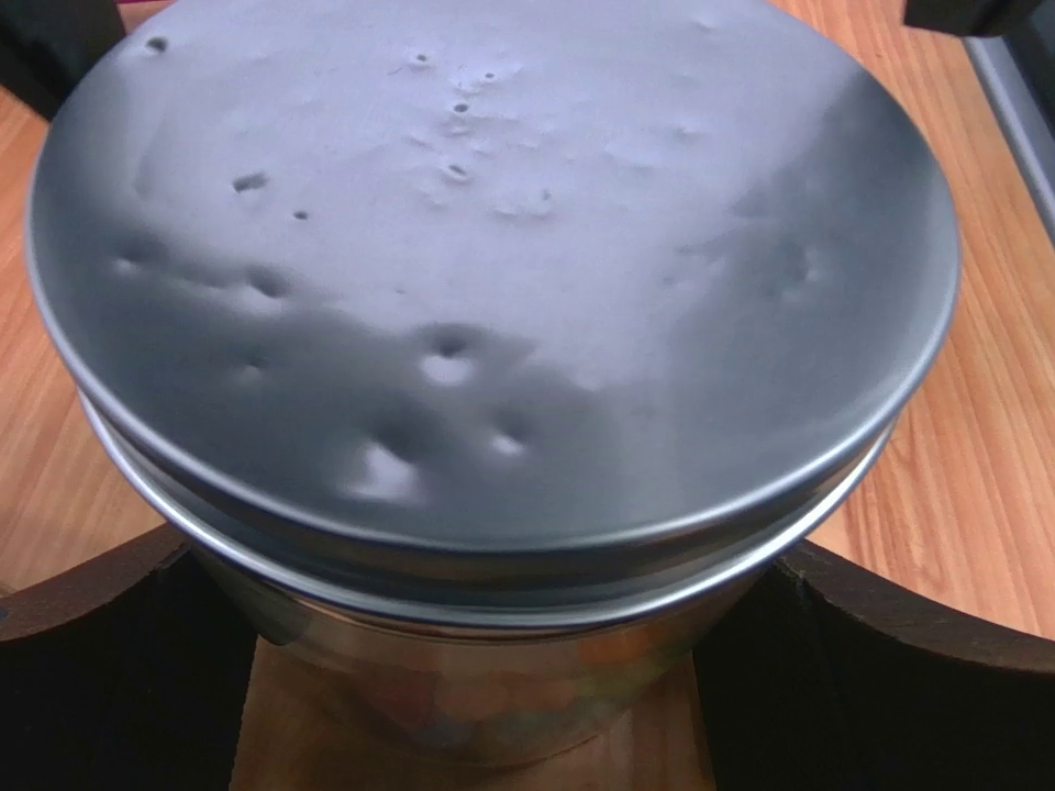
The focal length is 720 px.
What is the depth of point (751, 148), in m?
0.067
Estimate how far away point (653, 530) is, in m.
0.049
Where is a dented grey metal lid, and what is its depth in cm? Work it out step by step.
Position in the image: (495, 262)
Edges: (34, 278), (957, 278)
Apparent size = 957 − 34 = 923 px
True size ≈ 7.6 cm
Depth = focal length × true size ÷ apparent size = 720 × 7.6 ÷ 923 = 5.9 cm
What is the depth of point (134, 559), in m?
0.098
